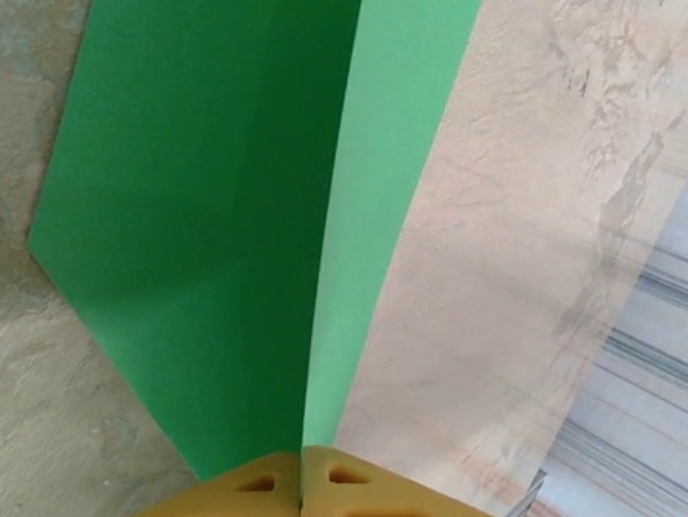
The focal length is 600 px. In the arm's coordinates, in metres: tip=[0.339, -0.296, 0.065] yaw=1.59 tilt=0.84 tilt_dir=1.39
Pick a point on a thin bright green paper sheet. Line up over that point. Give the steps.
Thin bright green paper sheet: at (276, 37)
Going straight down, the gripper lands at: (251, 438)
Error right in the image ≈ 0.017 m
Error up in the image ≈ 0.060 m
Image right, in the arm's axes = (cos(yaw), sin(yaw)) = (cos(1.59), sin(1.59)) = (-0.019, 1.000)
Image up, in the arm's axes = (-sin(yaw), cos(yaw)) = (-1.000, -0.019)
Move = error right × image right + error up × image up = 0.017 × (-0.019, 1.000) + 0.060 × (-1.000, -0.019) = (-0.060, 0.016) m
Goal = tip + move = (0.339, -0.296) + (-0.060, 0.016) = (0.279, -0.280) m
Distance to move = √((-0.060)² + 0.016²) = 0.062 m
Lined up to begin with (within 0.02 m)? 0.062 ≥ 0.02, so no
